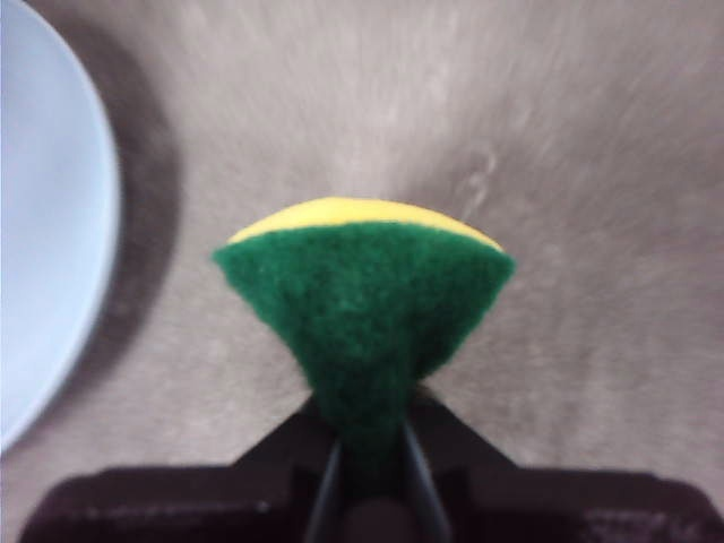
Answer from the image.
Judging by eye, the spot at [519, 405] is seventeen centimetres from the camera.
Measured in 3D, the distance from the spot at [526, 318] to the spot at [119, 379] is fourteen centimetres.
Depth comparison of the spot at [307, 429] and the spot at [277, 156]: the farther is the spot at [277, 156].
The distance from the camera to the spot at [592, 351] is seventeen centimetres.
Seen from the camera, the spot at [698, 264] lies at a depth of eighteen centimetres.
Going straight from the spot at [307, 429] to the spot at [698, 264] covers fifteen centimetres.
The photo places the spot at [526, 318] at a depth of eighteen centimetres.
